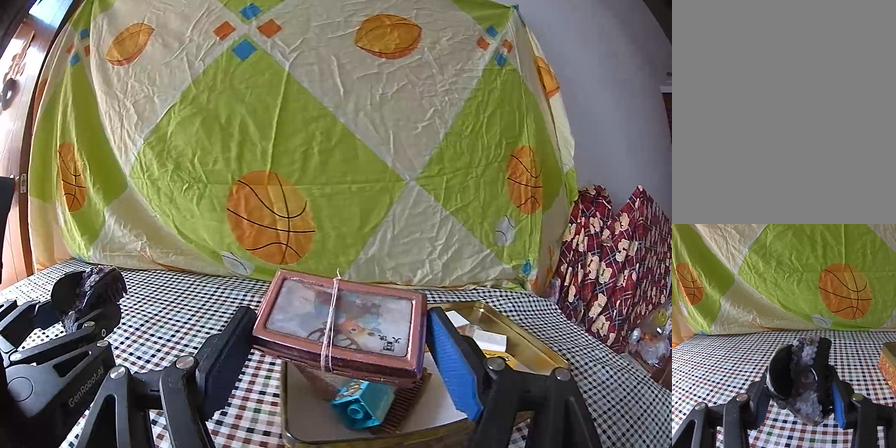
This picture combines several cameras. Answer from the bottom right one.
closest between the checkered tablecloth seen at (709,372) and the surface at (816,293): the checkered tablecloth seen at (709,372)
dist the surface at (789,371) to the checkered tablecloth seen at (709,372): 266 mm
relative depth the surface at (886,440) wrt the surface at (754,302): -388 mm
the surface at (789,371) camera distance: 101 mm
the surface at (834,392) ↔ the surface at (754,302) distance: 397 mm
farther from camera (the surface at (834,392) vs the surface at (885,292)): the surface at (885,292)
